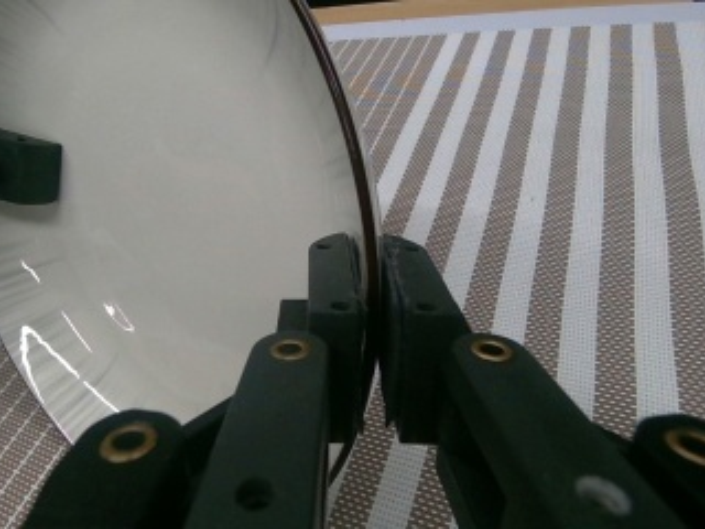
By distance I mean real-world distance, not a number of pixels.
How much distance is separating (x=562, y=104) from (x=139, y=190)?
0.710 ft

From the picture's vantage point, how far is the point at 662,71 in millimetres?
263

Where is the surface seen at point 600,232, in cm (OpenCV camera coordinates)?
(9.9, -1.3, 19.8)

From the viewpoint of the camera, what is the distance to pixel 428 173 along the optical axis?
0.242 m

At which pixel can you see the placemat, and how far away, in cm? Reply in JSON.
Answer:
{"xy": [576, 199], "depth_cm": 21.2}

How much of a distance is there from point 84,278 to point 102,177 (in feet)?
0.129

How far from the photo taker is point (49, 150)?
0.161 meters

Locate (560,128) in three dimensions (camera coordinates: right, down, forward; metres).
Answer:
(0.104, -0.068, 0.245)

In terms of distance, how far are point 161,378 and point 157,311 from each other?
0.076 ft

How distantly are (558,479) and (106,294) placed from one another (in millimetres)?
169

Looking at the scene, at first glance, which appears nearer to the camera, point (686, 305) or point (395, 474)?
point (395, 474)

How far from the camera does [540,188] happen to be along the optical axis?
0.220 meters

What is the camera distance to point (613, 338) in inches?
6.61

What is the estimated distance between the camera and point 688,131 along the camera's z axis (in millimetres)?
229

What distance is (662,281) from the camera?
17.9 cm

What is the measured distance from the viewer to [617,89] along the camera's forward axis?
0.852ft

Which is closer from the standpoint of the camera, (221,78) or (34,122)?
(221,78)

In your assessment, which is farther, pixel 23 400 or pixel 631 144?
pixel 631 144
